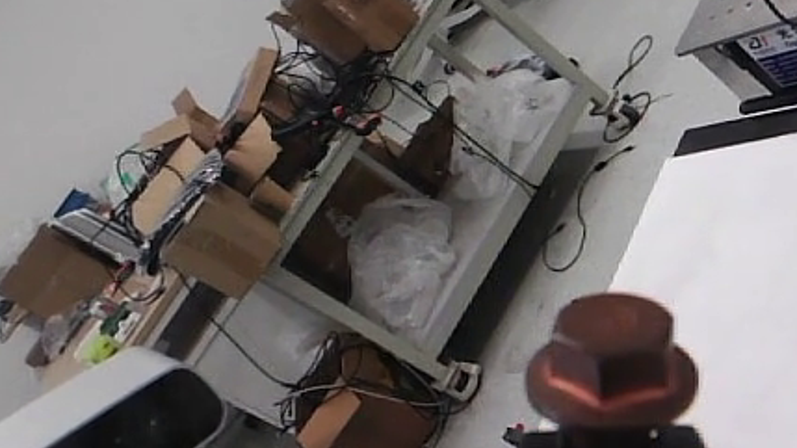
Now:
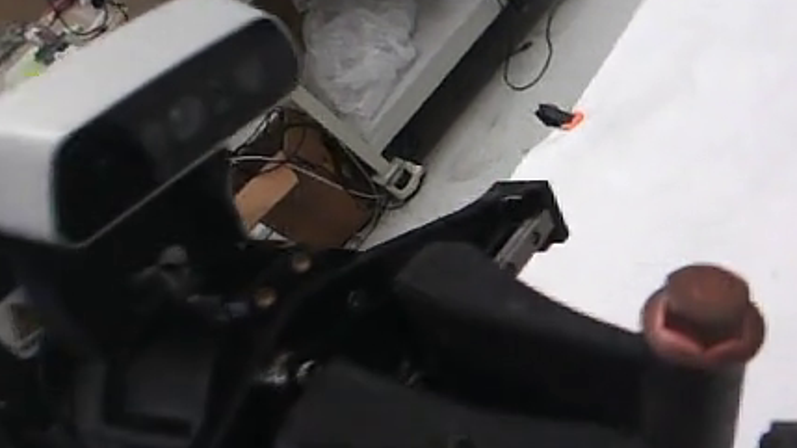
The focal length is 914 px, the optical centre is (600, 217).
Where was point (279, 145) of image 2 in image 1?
[338, 371]
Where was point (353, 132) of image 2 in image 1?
[407, 344]
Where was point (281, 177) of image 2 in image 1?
[343, 402]
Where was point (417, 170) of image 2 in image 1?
[473, 369]
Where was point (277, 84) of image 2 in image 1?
moved
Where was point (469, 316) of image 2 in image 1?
moved
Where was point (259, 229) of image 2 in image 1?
out of view
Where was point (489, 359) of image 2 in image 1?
moved
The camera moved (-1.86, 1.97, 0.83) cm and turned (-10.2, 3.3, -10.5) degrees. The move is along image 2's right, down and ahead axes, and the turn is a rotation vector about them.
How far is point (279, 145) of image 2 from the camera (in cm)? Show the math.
In image 1: (338, 371)
Lens distortion: small
Without the rotation = (338, 371) rotated by (10.2, -3.3, 10.5) degrees = (274, 154)
Parallax in y = 154 - 145 = 9 px, too small to triangulate
Estimated depth: about 250.4 cm
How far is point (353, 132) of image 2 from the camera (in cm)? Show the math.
In image 1: (407, 344)
Lens distortion: small
Without the rotation = (407, 344) rotated by (10.2, -3.3, 10.5) degrees = (347, 140)
Parallax in y = 140 - 132 = 8 px, too small to triangulate
Estimated depth: about 243.2 cm
